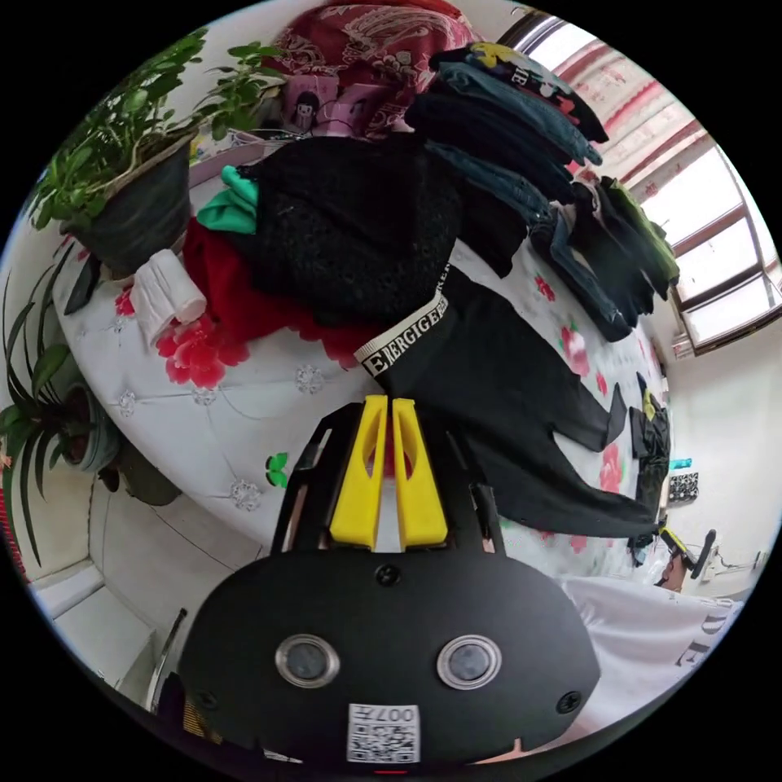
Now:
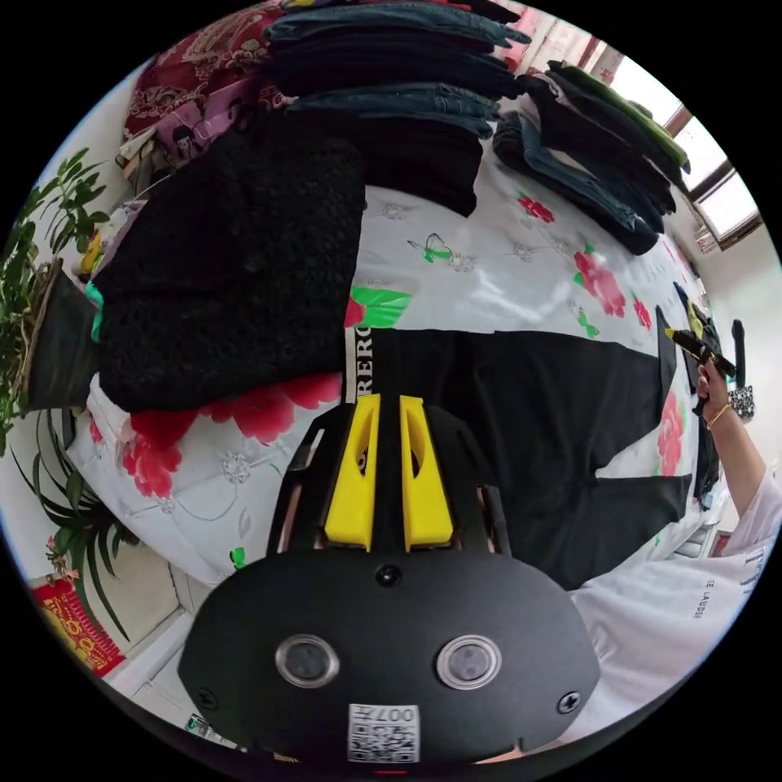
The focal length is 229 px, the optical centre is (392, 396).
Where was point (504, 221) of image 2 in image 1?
[522, 290]
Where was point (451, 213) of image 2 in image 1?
[492, 271]
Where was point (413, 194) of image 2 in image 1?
[472, 249]
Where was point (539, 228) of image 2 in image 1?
[543, 302]
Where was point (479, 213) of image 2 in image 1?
[509, 278]
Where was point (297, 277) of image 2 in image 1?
[423, 269]
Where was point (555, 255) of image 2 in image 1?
[548, 323]
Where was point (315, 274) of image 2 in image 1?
[430, 273]
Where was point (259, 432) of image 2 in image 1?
[342, 358]
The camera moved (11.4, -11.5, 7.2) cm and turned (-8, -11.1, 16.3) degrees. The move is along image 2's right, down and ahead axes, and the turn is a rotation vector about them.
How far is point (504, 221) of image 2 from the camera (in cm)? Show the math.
In image 1: (522, 290)
Lens distortion: too large to triangulate
Depth by eye ≈ 29.5 cm
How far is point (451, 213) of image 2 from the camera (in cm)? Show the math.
In image 1: (492, 271)
Lens distortion: too large to triangulate
Depth by eye ≈ 28.3 cm
